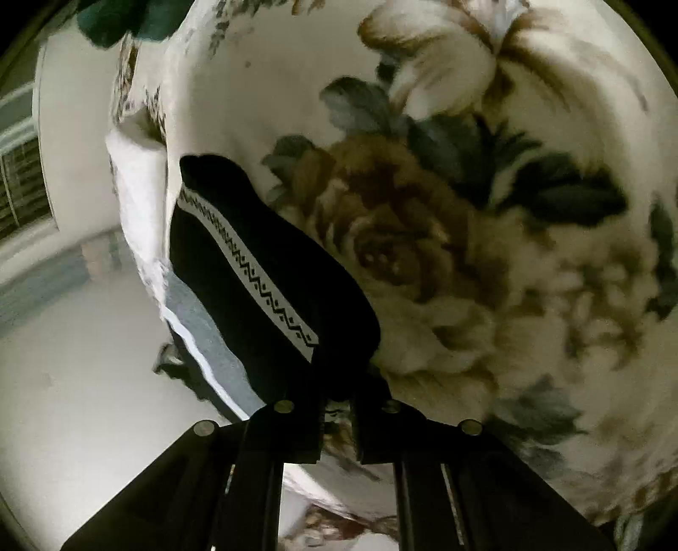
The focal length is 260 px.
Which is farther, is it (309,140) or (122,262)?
(122,262)

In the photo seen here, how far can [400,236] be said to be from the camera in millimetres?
141

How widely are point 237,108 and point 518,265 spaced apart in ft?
0.786

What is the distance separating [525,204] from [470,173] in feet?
0.099

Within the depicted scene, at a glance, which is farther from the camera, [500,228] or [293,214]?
[293,214]

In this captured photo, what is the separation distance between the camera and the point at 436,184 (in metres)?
0.117

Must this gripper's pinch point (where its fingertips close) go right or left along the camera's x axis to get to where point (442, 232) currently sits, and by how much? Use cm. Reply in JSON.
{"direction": "right", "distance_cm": 5.2}

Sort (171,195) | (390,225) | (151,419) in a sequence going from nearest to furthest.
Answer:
1. (390,225)
2. (171,195)
3. (151,419)

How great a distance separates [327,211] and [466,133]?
3.89 inches

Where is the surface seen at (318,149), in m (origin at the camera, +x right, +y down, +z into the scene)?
(-0.013, -0.087, 0.151)

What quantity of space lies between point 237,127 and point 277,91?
6.1cm

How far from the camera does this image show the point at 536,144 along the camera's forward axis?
0.077m

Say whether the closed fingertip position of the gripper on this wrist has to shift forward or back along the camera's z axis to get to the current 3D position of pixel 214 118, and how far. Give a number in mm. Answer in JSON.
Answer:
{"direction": "forward", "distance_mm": 74}

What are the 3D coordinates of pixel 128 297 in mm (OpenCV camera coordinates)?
(-1702, 91, 1616)

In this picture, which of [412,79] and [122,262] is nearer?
[412,79]

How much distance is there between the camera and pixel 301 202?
0.580 ft

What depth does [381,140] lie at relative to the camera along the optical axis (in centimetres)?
12.4

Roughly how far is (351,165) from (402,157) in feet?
0.108

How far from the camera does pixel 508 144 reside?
0.086 meters

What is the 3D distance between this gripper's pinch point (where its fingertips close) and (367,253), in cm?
6.6

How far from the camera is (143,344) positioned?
1517mm

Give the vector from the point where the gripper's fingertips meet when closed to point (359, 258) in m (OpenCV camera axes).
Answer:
(0.012, -0.054, 0.035)

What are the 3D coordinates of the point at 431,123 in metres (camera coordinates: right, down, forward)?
(0.045, -0.080, 0.104)

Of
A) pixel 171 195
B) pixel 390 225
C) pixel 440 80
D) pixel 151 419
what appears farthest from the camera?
pixel 151 419

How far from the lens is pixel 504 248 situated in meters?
0.106

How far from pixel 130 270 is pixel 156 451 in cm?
145.8

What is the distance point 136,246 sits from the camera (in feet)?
1.384
